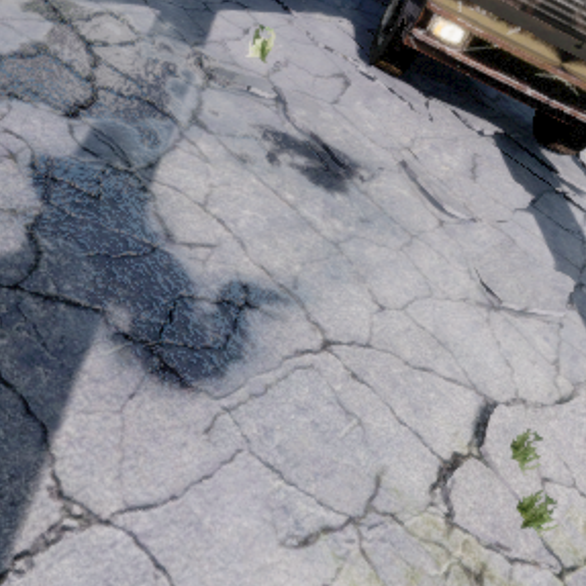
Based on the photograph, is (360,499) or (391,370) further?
(391,370)

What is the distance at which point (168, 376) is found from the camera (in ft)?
10.9

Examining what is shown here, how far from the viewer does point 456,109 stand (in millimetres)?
7326

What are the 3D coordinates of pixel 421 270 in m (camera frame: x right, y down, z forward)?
(0.95, -0.19, 4.77)

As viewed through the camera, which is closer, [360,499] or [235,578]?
[235,578]

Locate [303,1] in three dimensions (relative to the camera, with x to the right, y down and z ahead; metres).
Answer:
(0.12, -3.79, 7.93)

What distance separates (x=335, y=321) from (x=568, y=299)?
242 centimetres

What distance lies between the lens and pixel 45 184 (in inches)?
151

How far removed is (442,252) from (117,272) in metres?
2.55

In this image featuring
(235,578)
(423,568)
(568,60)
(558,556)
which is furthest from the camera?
(568,60)

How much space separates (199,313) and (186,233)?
0.62 m

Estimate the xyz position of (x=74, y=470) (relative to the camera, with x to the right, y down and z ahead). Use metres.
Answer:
(-0.83, 0.65, 2.85)

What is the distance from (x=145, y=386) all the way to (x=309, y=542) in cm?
98

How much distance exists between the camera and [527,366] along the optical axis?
4.49 m

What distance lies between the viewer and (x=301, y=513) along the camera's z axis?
10.2 feet

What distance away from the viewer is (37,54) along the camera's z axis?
4.69m

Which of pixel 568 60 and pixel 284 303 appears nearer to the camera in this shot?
pixel 284 303

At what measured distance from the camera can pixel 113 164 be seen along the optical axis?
4.20m

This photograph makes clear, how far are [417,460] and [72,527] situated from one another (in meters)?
1.68

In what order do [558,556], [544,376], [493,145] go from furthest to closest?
[493,145], [544,376], [558,556]

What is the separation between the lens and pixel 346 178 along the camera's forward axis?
5.24m

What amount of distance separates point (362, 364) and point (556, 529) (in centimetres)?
131

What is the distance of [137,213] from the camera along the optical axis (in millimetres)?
3981
